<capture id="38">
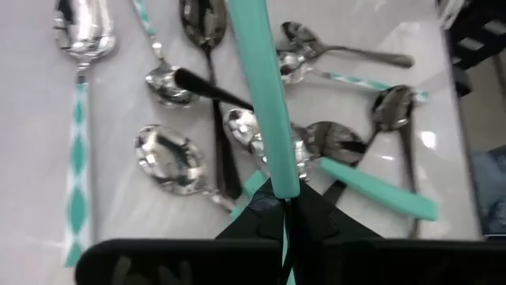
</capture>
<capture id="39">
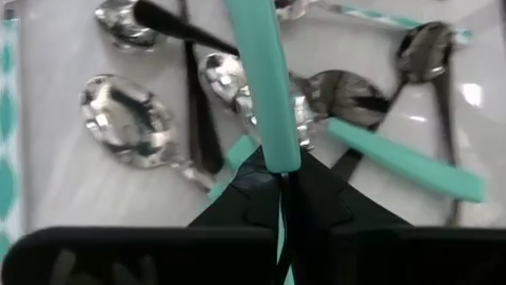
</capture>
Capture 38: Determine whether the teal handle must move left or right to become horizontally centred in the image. Left.
